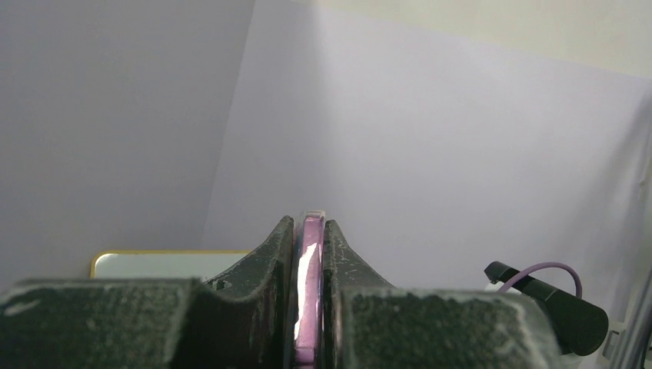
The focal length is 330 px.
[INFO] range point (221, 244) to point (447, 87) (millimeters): 689
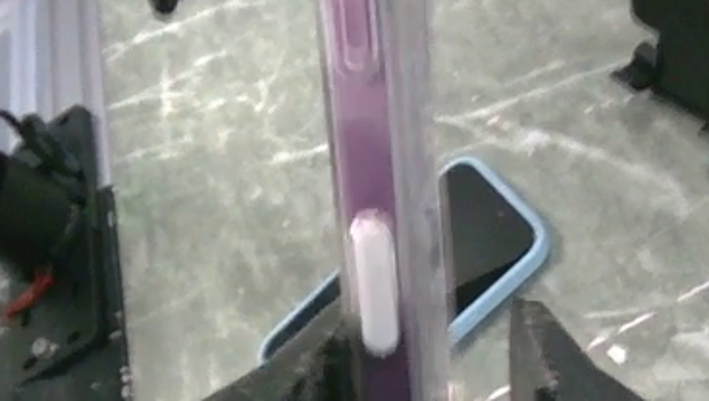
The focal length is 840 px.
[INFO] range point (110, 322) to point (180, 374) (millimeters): 68
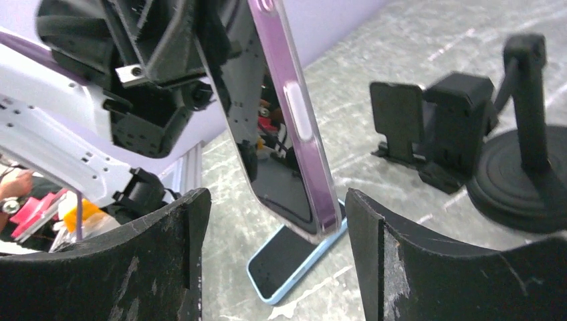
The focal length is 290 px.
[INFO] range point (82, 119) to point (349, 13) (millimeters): 607
